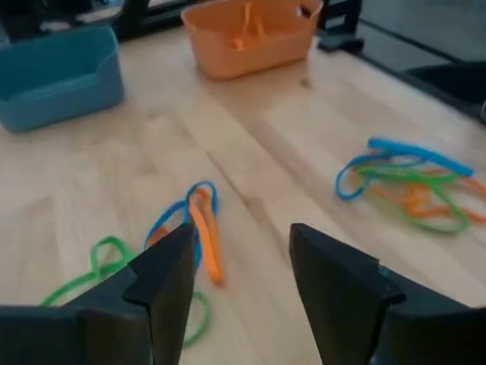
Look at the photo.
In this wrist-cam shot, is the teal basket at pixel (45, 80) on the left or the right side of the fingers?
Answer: left
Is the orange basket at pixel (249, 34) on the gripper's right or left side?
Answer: right
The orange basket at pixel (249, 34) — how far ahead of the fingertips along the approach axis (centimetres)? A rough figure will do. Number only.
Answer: 39
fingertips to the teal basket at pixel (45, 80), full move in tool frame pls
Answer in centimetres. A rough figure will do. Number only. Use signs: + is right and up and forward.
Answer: -22, 4, 32
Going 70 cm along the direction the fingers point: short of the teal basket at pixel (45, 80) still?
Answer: No
